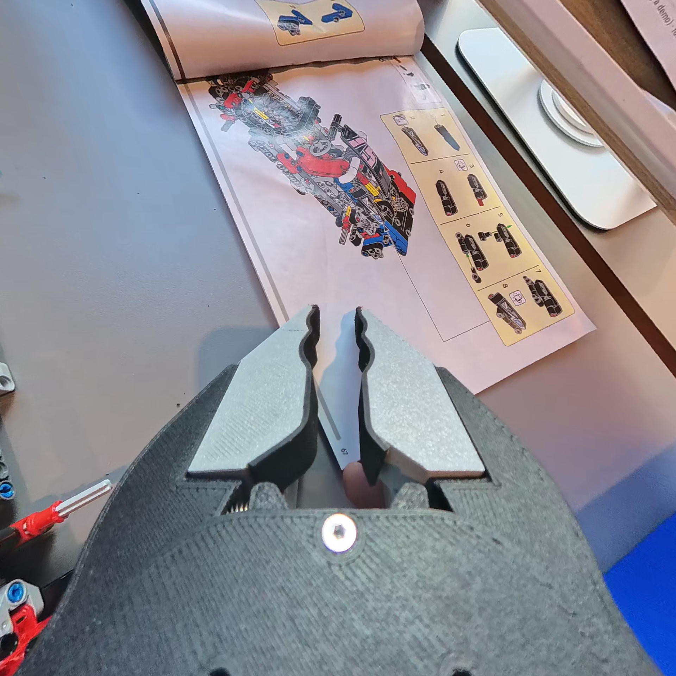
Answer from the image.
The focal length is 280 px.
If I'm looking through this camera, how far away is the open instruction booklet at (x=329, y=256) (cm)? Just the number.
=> 16.6
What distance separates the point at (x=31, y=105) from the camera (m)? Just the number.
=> 0.152
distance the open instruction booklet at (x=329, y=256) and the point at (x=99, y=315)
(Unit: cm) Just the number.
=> 11.8
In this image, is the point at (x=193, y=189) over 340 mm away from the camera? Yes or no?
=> No.
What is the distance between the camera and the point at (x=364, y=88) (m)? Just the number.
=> 0.209
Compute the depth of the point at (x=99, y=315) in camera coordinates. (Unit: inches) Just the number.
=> 5.2
